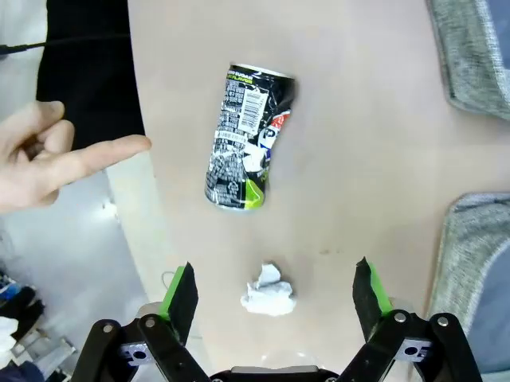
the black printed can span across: 47 mm
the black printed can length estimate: 106 mm
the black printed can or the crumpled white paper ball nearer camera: the black printed can
